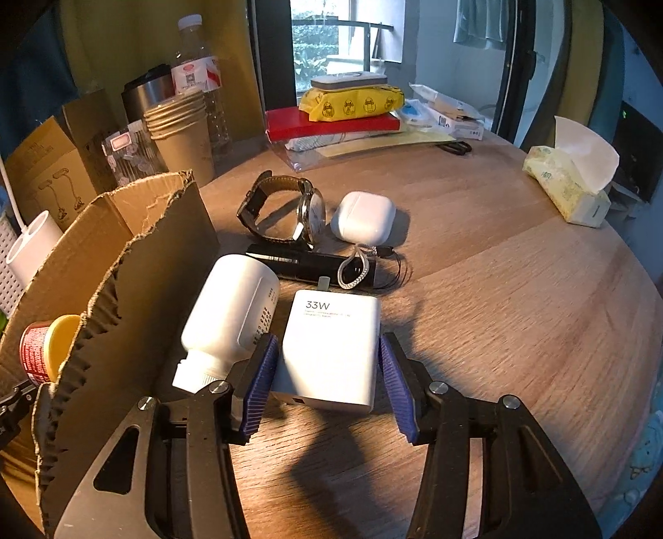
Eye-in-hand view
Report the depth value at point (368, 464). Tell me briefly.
The camera sees point (368, 464) at a depth of 97 mm.

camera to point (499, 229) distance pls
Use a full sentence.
The estimated depth of point (499, 229) from the camera is 199 mm.

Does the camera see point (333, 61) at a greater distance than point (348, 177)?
Yes

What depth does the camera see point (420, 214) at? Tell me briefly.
The image puts point (420, 214) at a depth of 215 mm.

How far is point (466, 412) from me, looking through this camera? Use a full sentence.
From the viewpoint of this photo, point (466, 412) is 61 mm away.

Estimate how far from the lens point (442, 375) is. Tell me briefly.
The range from the camera to point (442, 375) is 125 mm.

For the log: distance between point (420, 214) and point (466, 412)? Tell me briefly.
Point (420, 214) and point (466, 412) sit about 185 mm from each other.

